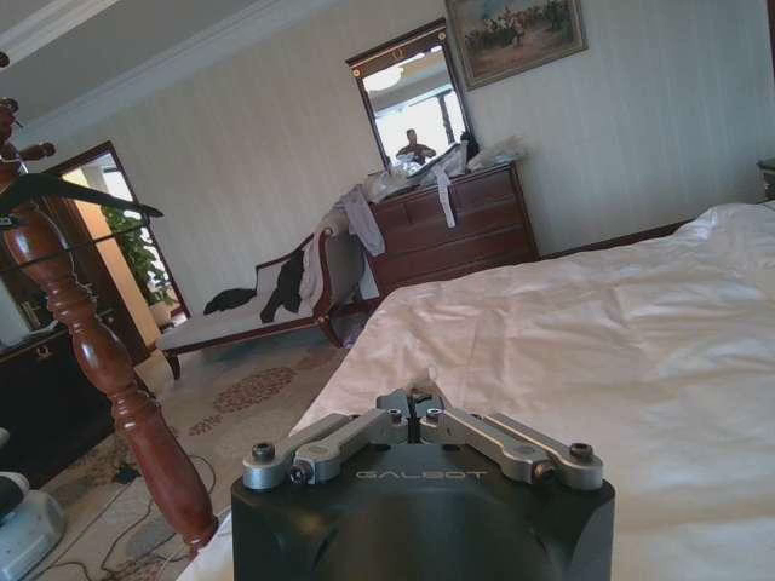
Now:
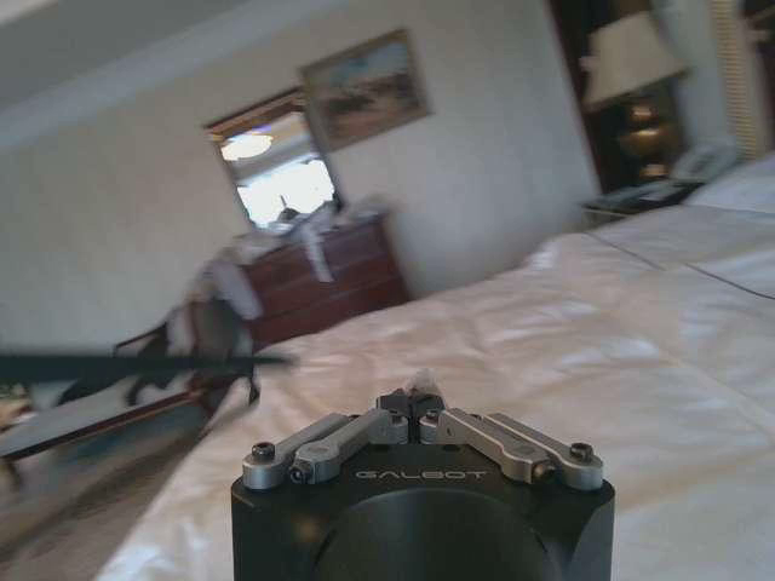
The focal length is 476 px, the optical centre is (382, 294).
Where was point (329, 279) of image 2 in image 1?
[455, 223]
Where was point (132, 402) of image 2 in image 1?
[266, 319]
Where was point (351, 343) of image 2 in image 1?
[480, 295]
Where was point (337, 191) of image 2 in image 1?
[471, 132]
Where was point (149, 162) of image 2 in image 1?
[293, 96]
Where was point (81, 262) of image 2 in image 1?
[230, 188]
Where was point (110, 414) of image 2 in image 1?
[248, 327]
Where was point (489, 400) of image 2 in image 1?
[625, 376]
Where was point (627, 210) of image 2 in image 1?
out of view
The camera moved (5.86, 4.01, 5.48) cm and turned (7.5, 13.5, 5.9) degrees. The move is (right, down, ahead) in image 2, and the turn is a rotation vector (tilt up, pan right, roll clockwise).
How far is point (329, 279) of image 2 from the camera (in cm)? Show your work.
Match in image 1: (455, 223)
Lens distortion: small
Without the rotation = (455, 223) rotated by (-7.5, -13.5, -5.9) degrees = (338, 285)
Parallax in x = 338 − 329 = 9 px, too small to triangulate
Estimated depth ≈ 320.5 cm
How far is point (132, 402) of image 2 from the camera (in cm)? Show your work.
Match in image 1: (266, 319)
Lens distortion: small
Without the rotation = (266, 319) rotated by (-7.5, -13.5, -5.9) degrees = (141, 407)
Parallax in x = 141 − 132 = 9 px, too small to triangulate
Estimated depth ≈ 313.8 cm
